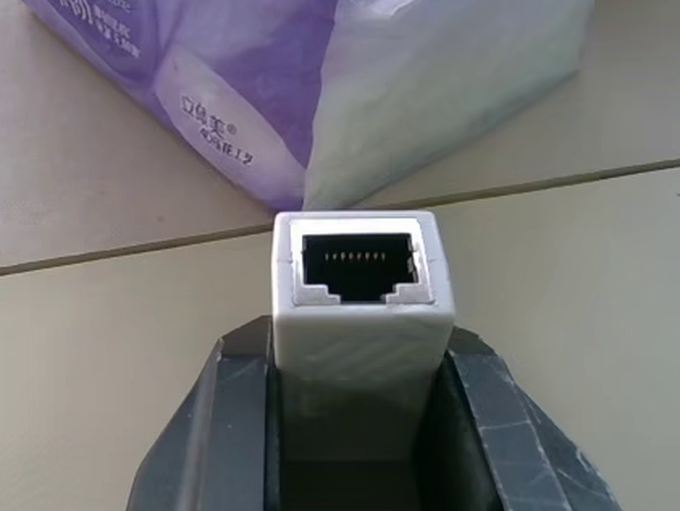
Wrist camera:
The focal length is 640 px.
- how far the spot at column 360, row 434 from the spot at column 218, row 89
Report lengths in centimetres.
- 6.4 cm
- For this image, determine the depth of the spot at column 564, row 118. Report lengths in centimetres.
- 14.7 cm
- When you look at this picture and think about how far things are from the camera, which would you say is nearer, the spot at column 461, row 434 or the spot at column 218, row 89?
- the spot at column 461, row 434
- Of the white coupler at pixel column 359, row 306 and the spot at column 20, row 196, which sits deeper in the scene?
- the spot at column 20, row 196
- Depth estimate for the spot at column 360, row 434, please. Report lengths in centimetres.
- 8.1 cm
